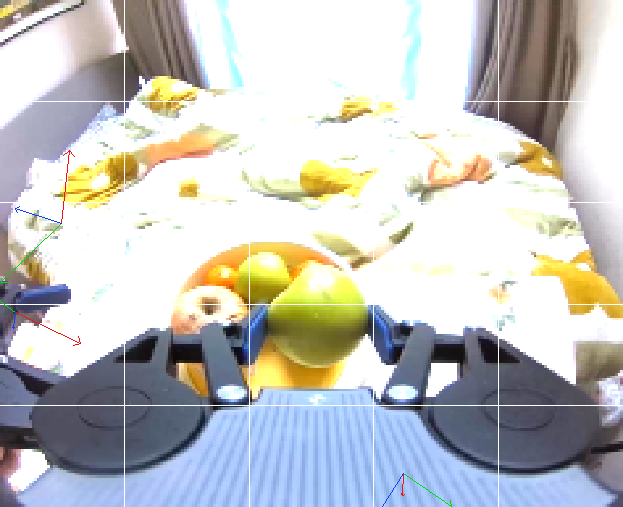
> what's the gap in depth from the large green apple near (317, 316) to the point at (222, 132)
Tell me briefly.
The point at (222, 132) is 68.1 cm farther back.
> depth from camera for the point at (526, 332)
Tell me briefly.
About 22.4 cm.
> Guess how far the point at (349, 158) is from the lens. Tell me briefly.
It's roughly 75.6 cm from the lens.
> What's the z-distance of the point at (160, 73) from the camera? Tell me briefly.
Roughly 115.5 cm from the viewpoint.
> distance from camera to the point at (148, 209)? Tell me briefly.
Maybe 66.3 cm.
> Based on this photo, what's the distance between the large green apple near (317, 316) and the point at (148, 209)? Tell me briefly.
My estimate is 71.0 cm.
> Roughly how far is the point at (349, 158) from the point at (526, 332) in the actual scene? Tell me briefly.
Approximately 62.7 cm.
